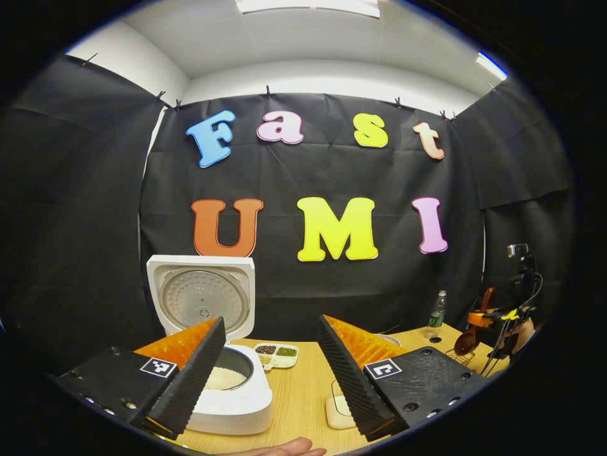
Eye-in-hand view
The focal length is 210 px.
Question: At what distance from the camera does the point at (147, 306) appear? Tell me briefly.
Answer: About 25.1 in.

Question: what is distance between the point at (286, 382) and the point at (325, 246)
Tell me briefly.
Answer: Roughly 22.8 in.

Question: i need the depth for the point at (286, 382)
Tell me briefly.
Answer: 15.3 in from the camera.

